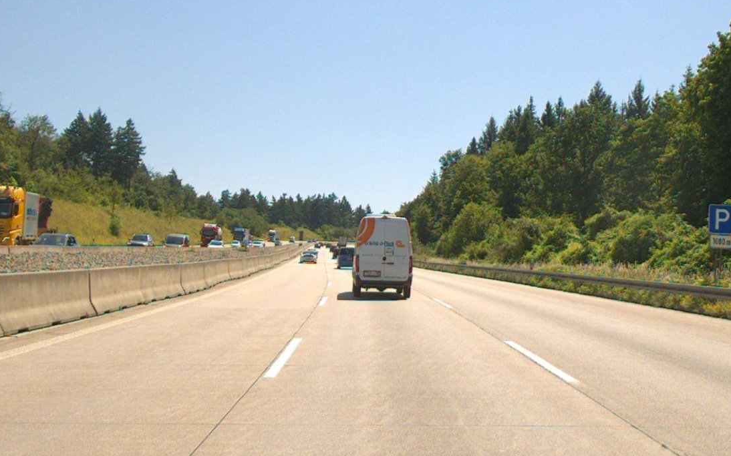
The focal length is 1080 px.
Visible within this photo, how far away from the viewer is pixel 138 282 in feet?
99.8

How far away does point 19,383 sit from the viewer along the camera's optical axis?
12517 mm

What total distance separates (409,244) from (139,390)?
22868mm

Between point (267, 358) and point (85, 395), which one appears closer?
point (85, 395)

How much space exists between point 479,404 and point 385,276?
23501 mm

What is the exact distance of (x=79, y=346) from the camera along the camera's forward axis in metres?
17.3

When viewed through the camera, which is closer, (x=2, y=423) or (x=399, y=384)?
(x=2, y=423)

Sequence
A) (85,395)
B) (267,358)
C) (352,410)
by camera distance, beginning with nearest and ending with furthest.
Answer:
(352,410) < (85,395) < (267,358)

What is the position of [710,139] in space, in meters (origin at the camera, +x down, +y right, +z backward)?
(-5.75, 23.59, -72.92)

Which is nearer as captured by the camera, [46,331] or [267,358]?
[267,358]

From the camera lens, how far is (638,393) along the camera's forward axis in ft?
39.5

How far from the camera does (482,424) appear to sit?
383 inches

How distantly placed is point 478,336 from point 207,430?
11286mm

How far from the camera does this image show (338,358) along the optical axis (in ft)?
51.2

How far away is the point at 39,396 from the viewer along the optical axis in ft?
37.5

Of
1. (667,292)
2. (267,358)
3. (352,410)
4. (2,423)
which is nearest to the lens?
(2,423)

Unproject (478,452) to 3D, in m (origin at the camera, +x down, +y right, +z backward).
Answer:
(1.68, 0.88, -8.37)

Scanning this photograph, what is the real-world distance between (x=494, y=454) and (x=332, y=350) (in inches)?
340

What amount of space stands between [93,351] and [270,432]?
8.09 metres

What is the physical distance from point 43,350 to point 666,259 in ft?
116

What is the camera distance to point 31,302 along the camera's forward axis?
20.7 metres

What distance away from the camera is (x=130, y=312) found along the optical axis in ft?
86.0

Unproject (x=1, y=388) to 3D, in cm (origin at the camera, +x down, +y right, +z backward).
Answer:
(169, -403, -1210)
